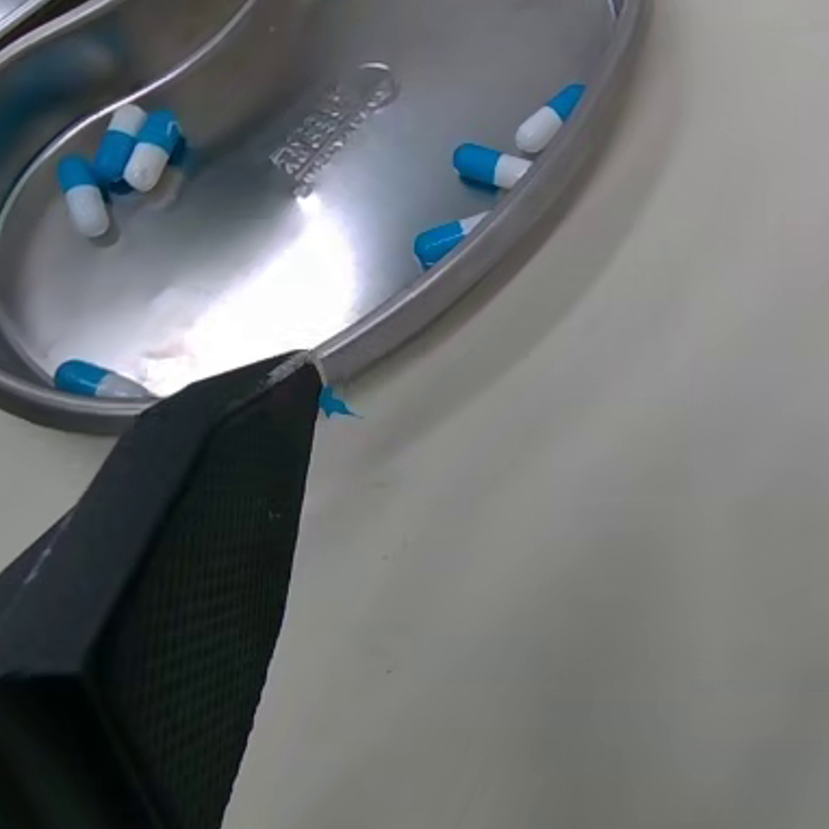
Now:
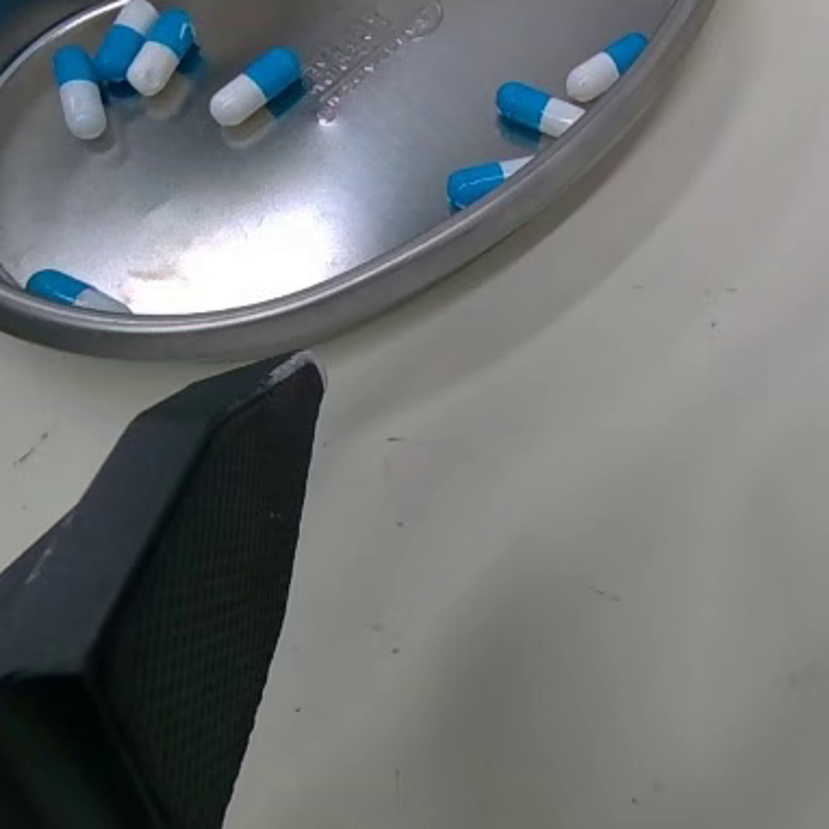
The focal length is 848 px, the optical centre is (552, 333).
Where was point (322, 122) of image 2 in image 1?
[299, 199]
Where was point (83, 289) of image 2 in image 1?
[104, 374]
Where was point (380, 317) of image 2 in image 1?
[364, 373]
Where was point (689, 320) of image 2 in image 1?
[642, 347]
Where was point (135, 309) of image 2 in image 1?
[150, 388]
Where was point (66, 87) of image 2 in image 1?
[71, 193]
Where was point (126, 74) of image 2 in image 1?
[123, 175]
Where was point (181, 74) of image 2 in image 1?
[172, 167]
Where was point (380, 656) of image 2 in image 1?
[384, 676]
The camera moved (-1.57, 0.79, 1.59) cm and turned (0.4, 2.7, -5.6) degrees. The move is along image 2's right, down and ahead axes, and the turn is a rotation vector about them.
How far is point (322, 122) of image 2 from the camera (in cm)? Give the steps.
In image 1: (299, 199)
Lens distortion: small
Corrected for the turn = (299, 199) rotated by (-0.4, -2.7, 5.6) degrees = (270, 177)
Parallax in y = 177 − 122 = 55 px
Pixels from centre = 177 − 333 = -156 px
Depth = (focal length × move down − pixels from centre × move ahead) / parallax = (848 × 0.79 − (-156) × 1.59) / 55 = (669.92 − (-248.04)) / 55 = 917.96 / 55 = 16.7 cm
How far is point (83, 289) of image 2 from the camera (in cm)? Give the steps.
In image 1: (104, 374)
Lens distortion: small
Corrected for the turn = (104, 374) rotated by (-0.4, -2.7, 5.6) degrees = (49, 334)
Parallax in y = 334 − 289 = 45 px
Pixels from centre = 334 − 333 = 1 px
Depth = (focal length × move down − pixels from centre × move ahead) / parallax = (848 × 0.79 − 1 × 1.59) / 45 = (669.92 − 1.59) / 45 = 668.33 / 45 = 14.9 cm
